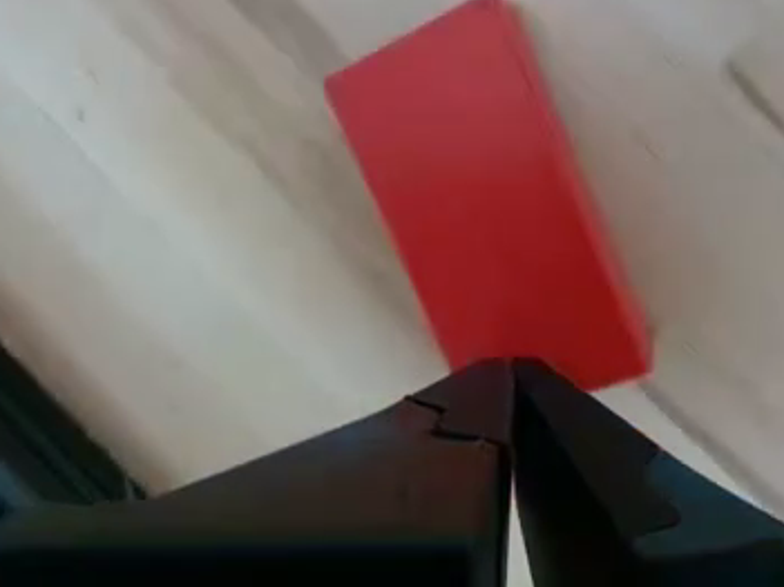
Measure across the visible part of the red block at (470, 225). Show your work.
Actual span ≈ 3.1 cm
Edges: (402, 256), (579, 176)
Span in the image = √((579 − 402)² + (256 − 176)²) = 194 px
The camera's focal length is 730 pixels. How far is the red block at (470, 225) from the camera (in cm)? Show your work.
Depth = focal length × actual span ÷ span in the image = 730 × 3.1 ÷ 194 = 11.7 cm
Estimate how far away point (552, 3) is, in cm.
11.4
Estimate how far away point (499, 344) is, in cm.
11.5
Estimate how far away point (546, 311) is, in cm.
11.2
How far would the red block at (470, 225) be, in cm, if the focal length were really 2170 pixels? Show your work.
Depth = focal length × actual span ÷ span in the image = 2170 × 3.1 ÷ 194 = 34.7 cm
